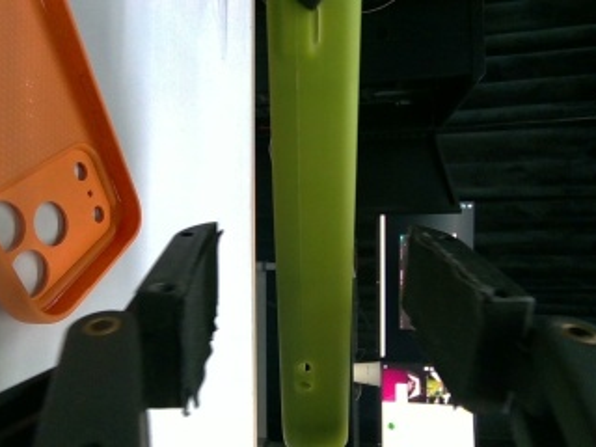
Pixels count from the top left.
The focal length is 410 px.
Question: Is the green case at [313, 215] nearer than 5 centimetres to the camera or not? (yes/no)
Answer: no

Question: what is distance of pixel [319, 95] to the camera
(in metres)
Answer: 0.080 metres

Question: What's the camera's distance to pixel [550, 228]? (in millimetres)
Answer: 1420 millimetres

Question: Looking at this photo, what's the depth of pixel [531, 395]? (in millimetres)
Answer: 64 millimetres

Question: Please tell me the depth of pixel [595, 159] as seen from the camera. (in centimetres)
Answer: 144.6 centimetres

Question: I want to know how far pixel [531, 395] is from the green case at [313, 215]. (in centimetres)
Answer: 4.5 centimetres

